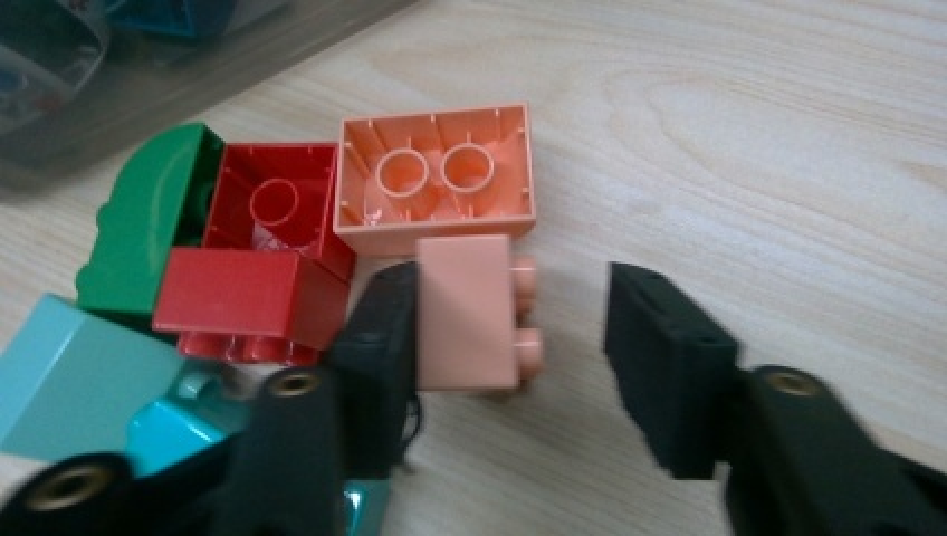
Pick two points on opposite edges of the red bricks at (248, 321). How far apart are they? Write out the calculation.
Physical span ≈ 2.5 cm
Opposite edges: (247, 361), (252, 250)
Apparent span = √((252 - 247)² + (361 - 250)²) = 111 px
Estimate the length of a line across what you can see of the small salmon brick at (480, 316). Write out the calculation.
Physical span ≈ 2.8 cm
Opposite edges: (480, 237), (480, 389)
Apparent span = 389 - 237 = 152 px
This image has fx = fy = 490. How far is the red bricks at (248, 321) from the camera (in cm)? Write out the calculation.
Depth = focal length · physical span / apparent span = 490 · 2.5 / 111 = 11.0 cm
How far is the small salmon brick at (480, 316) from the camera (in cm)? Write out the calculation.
Depth = focal length · physical span / apparent span = 490 · 2.8 / 152 = 9.0 cm
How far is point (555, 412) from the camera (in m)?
0.120
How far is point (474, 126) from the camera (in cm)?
12.2
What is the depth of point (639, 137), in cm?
13.9
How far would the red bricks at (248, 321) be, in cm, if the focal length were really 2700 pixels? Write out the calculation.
Depth = focal length · physical span / apparent span = 2700 · 2.5 / 111 = 60.8 cm
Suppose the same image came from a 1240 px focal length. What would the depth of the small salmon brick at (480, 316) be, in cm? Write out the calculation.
Depth = focal length · physical span / apparent span = 1240 · 2.8 / 152 = 22.8 cm
